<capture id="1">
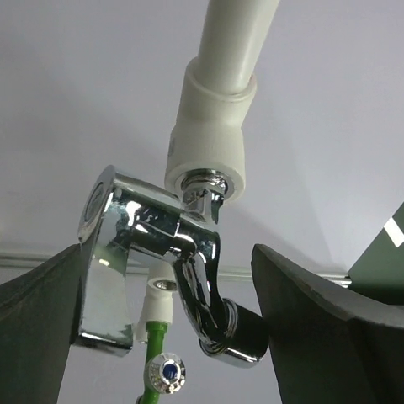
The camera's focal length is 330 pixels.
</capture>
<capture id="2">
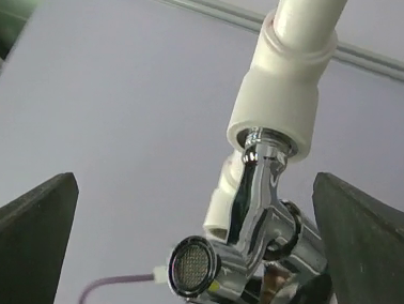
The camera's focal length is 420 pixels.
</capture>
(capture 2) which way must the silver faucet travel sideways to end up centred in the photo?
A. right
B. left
B.
